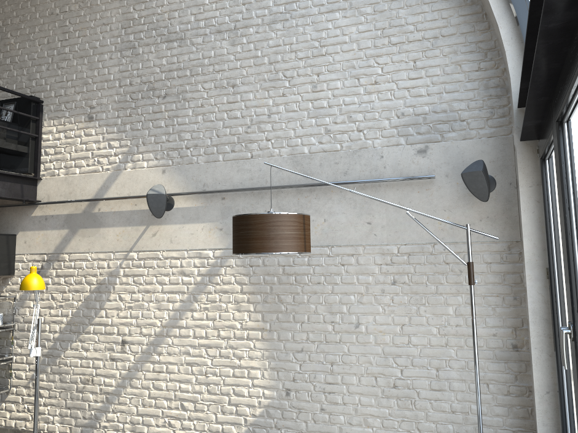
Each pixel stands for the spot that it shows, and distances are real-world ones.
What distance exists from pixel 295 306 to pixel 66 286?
7.94ft

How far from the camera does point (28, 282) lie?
4.62m

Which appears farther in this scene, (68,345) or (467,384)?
(68,345)

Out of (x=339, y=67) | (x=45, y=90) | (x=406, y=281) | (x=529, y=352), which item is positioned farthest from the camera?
(x=45, y=90)

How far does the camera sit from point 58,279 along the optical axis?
215 inches

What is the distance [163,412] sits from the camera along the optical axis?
4.94m

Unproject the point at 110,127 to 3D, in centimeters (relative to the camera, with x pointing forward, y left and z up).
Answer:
(538, 177, 89)

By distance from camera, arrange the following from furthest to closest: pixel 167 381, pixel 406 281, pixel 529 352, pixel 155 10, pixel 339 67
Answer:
1. pixel 155 10
2. pixel 167 381
3. pixel 339 67
4. pixel 406 281
5. pixel 529 352

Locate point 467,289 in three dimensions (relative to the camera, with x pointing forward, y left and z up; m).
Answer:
(4.07, -1.33, -0.54)

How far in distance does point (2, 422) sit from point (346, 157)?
4.35m

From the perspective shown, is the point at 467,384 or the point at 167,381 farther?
the point at 167,381

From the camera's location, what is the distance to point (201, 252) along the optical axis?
4905 mm

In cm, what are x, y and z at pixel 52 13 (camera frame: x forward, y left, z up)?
(576, 255, 219)

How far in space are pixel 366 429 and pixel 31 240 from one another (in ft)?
12.4

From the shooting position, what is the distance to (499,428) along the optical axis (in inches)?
155

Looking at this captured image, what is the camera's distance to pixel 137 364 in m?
5.07

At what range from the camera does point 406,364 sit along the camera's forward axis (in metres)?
4.20

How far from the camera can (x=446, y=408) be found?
4074 mm

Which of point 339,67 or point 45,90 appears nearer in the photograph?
point 339,67

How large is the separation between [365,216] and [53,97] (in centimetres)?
358

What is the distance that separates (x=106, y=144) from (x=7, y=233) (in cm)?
150

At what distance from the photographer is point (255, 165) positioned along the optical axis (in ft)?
15.7

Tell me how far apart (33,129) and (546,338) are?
201 inches
